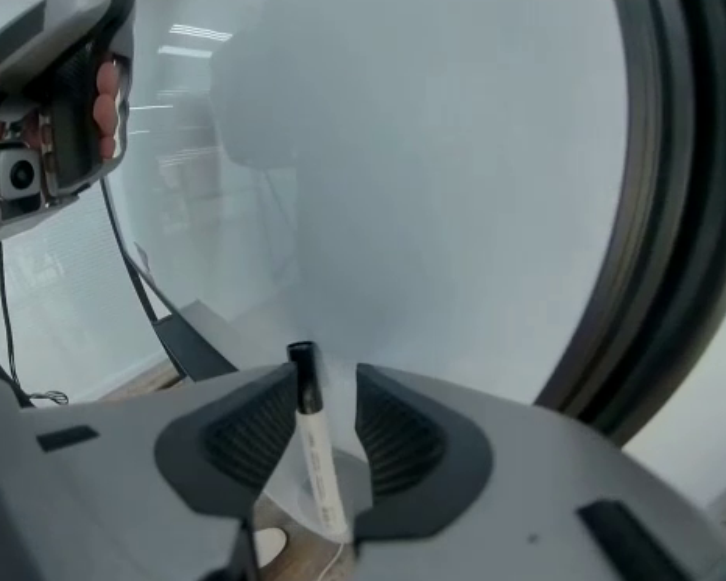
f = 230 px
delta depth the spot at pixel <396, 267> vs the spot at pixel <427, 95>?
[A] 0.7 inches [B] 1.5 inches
[B]
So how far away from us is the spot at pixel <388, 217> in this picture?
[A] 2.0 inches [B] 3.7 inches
[B]
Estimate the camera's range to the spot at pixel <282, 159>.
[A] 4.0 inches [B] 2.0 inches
[A]
